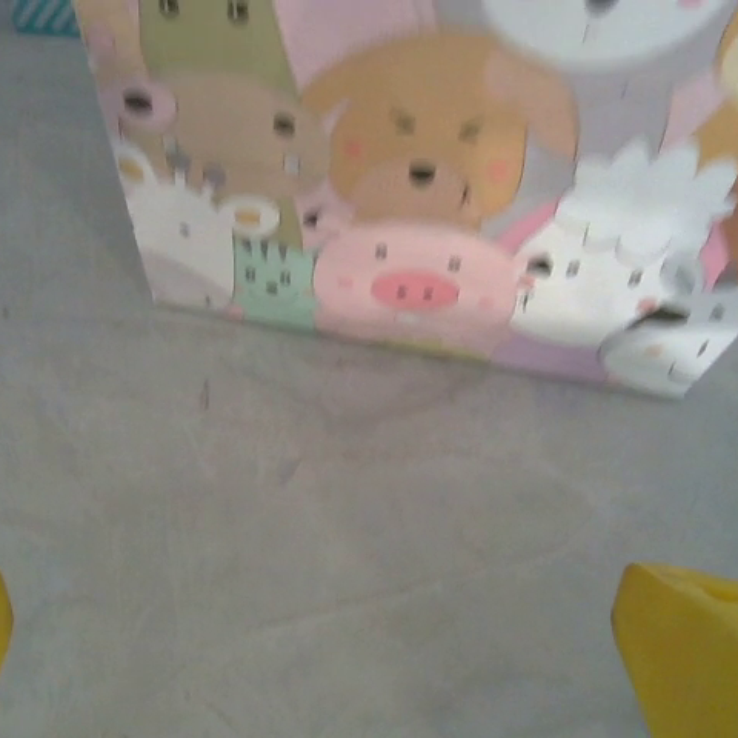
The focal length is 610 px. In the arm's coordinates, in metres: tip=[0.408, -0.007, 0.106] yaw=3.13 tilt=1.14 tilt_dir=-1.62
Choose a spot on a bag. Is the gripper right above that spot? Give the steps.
Bag: pixel (555, 188)
Spot straight below the gripper: (290, 709)
Offset right in the image ≈ 0.069 m
Offset up in the image ≈ 0.110 m
Image right, in the arm's axes = (cos(yaw), sin(yaw)) = (cos(3.13), sin(3.13)) = (-1.000, 0.012)
Image up, in the arm's axes = (-sin(yaw), cos(yaw)) = (-0.012, -1.000)
Move = offset right * image right + offset up * image up = 0.069 * (-1.000, 0.012) + 0.110 * (-0.012, -1.000) = (-0.070, -0.109) m
New position = tip + move = (0.408, -0.007) + (-0.070, -0.109) = (0.338, -0.116) m
Length of the move = sqrt((-0.070)^2 + (-0.109)^2) = 0.130 m
Lined up (within 0.02 m)? 0.130 >= 0.02, so no
